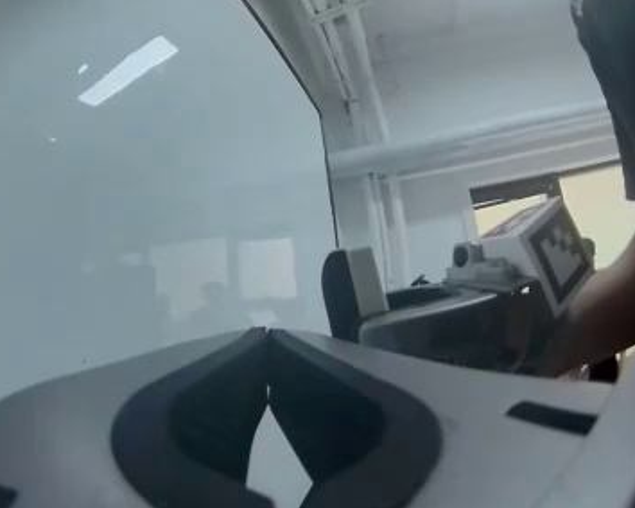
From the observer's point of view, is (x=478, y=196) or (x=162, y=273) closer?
(x=162, y=273)

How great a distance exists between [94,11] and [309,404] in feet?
0.906

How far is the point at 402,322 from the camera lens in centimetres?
16.2

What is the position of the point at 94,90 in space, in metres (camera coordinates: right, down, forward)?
(-0.149, -0.105, 0.121)

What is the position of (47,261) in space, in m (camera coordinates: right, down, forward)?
(-0.141, 0.012, 0.103)

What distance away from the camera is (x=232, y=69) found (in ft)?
0.978

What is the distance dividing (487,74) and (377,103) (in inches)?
48.43

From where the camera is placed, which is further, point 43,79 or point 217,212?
point 217,212

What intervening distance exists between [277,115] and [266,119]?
54 millimetres

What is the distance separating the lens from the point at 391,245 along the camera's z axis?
2357mm

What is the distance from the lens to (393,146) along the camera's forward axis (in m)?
1.841

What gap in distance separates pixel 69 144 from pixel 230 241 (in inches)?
7.19

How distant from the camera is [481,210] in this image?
2311 millimetres

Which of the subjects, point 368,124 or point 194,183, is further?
point 368,124

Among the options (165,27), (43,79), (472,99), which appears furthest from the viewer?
(472,99)

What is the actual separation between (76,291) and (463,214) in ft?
8.618

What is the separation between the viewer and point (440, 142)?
1.776 meters

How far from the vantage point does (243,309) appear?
0.953 ft

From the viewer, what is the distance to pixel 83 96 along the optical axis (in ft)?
0.374

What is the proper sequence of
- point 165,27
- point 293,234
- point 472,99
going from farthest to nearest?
point 472,99 > point 293,234 > point 165,27

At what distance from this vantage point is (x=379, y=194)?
7.547 feet

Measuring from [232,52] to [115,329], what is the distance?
37.1 cm

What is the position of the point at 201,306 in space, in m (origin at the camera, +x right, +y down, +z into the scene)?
(-0.100, 0.049, 0.227)
